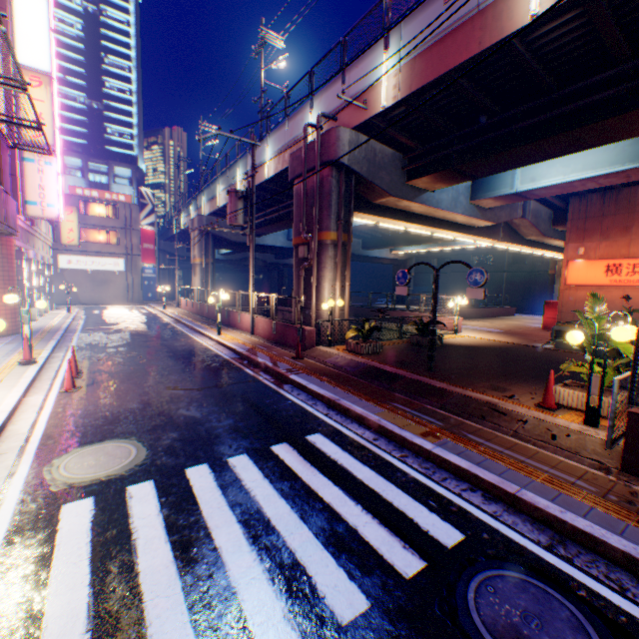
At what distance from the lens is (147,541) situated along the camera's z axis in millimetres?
3645

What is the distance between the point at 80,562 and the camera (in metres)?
3.35

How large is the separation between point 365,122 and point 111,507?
14242 millimetres

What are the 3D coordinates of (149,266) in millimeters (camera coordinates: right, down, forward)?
(-21795, -6839, 40906)

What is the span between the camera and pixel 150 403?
25.3 ft

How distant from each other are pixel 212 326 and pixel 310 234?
9.06 metres

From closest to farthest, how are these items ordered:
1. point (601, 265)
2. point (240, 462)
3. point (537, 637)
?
point (537, 637)
point (240, 462)
point (601, 265)

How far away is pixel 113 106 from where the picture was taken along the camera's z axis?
58375 mm

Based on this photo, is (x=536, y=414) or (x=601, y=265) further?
(x=601, y=265)

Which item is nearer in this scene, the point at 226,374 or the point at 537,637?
the point at 537,637

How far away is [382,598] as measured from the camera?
306 centimetres

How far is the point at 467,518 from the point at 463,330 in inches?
702

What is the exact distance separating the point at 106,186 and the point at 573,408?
7367 cm

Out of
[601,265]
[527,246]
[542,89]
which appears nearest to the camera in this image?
[542,89]

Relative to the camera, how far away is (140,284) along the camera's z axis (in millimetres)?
39531

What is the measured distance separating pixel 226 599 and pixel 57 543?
214 cm

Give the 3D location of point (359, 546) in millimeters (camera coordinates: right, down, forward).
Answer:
(464, 2609, 3670)

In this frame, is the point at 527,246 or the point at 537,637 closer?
the point at 537,637

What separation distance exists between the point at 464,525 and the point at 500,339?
15269mm

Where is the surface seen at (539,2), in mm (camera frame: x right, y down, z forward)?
(5273, -7593, 7652)

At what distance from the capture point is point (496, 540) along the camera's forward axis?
3.82 m

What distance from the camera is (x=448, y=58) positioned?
31.7 feet

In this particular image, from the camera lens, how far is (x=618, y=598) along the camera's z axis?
10.3 feet
